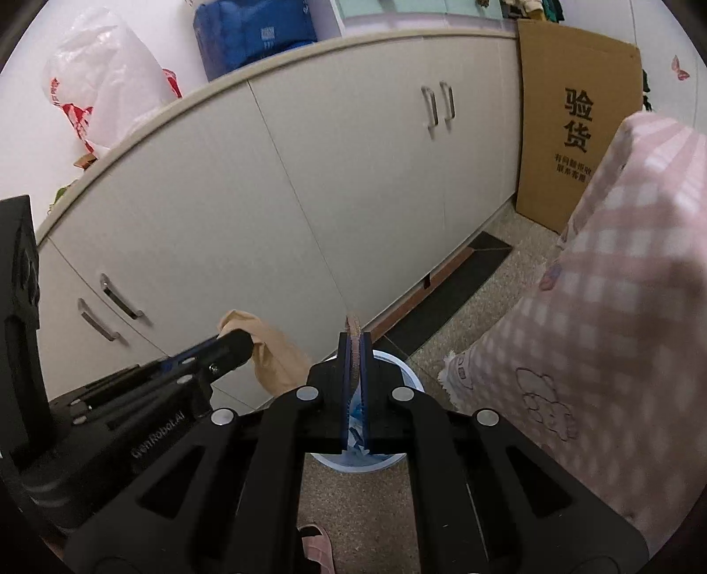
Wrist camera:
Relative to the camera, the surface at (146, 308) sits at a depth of 35.9 centimetres.
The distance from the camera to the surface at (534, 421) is 16.6 centimetres.
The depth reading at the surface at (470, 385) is 28.6 centimetres.
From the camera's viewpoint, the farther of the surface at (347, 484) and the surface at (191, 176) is the surface at (347, 484).
